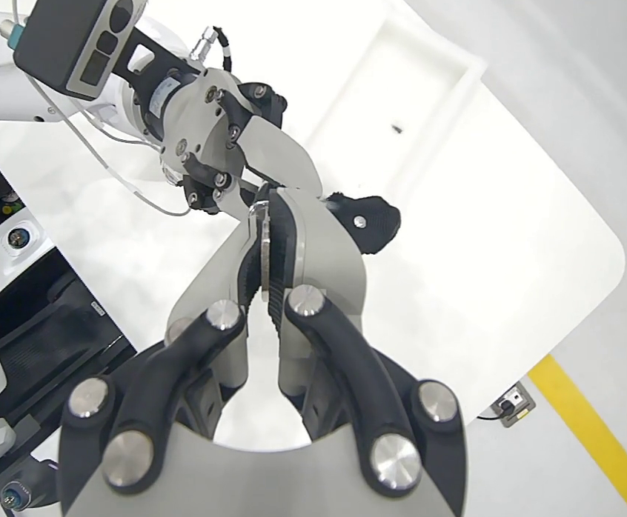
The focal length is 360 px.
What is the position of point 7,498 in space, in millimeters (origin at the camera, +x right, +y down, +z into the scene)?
(-656, 524, 715)

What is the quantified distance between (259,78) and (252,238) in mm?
429

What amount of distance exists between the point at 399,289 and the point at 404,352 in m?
0.083

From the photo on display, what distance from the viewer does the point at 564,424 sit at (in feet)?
4.033

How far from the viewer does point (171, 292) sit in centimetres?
47.2

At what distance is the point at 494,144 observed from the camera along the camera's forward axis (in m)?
0.490

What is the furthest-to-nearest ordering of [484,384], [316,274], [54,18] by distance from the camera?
1. [484,384]
2. [54,18]
3. [316,274]

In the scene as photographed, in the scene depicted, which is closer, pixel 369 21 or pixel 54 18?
pixel 54 18

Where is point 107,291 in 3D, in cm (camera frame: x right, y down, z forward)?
(-28.4, 4.6, 46.6)

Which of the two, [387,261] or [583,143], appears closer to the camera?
[387,261]

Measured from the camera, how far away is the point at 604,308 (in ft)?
3.981

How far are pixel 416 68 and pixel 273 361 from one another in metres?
0.437

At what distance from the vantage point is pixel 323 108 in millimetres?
463

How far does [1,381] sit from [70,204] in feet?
0.868

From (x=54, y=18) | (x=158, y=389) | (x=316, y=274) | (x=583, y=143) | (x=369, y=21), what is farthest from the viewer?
(x=583, y=143)

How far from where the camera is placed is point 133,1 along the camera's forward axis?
158mm

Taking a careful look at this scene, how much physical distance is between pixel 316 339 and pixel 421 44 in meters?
0.494

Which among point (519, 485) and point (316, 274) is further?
point (519, 485)

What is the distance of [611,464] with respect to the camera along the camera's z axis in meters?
1.253

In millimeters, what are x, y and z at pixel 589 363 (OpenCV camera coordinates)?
(883, 337, 1222)

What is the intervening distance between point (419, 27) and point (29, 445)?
1.064 metres

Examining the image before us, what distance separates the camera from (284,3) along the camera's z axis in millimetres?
456

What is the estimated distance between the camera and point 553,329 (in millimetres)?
514
